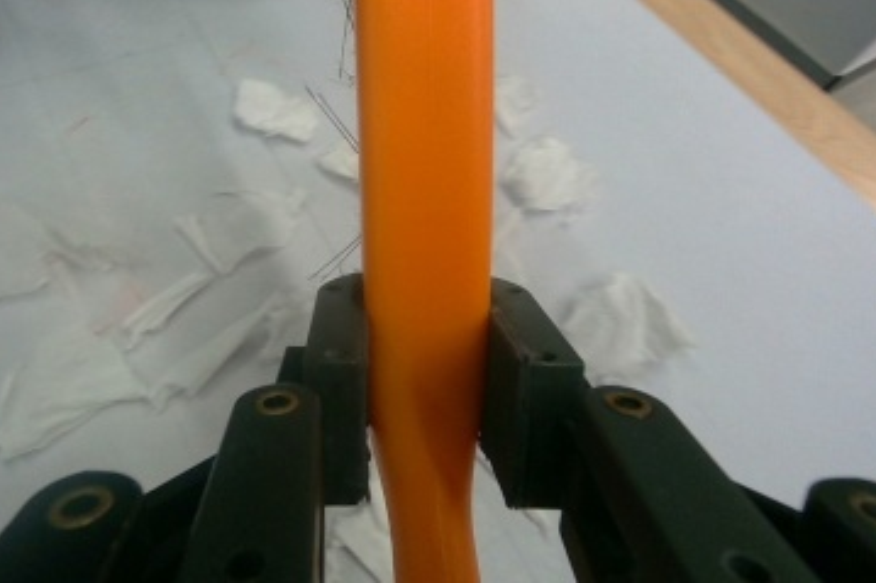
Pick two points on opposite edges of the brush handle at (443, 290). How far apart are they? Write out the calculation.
Actual span ~ 2.1 cm
Opposite edges: (364, 290), (489, 290)
Span in pixels = 489 - 364 = 125 px
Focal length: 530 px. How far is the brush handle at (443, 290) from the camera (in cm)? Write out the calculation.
Depth = focal length * actual span / span in pixels = 530 * 2.1 / 125 = 8.9 cm
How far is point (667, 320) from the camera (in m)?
0.23
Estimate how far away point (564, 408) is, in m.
0.08
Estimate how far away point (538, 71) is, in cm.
32.8
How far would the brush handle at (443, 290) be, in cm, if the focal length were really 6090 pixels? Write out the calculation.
Depth = focal length * actual span / span in pixels = 6090 * 2.1 / 125 = 102.3 cm
